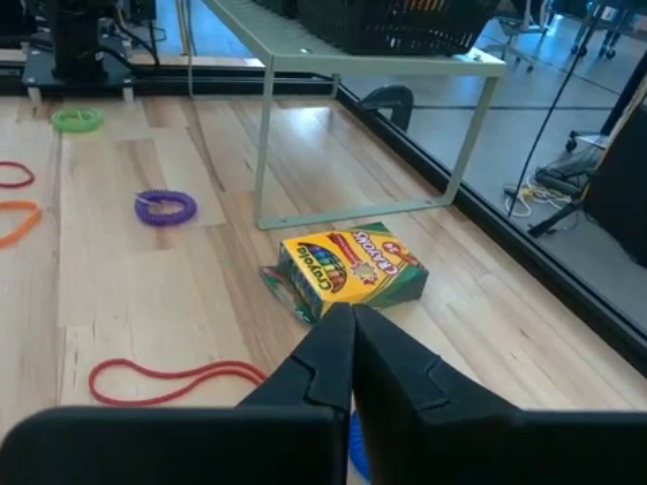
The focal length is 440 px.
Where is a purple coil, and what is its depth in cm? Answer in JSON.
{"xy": [152, 197], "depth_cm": 40.5}
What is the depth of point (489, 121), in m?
3.293
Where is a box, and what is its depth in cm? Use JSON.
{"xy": [353, 264], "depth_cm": 33.6}
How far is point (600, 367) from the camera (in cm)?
32.8
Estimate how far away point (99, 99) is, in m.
0.565
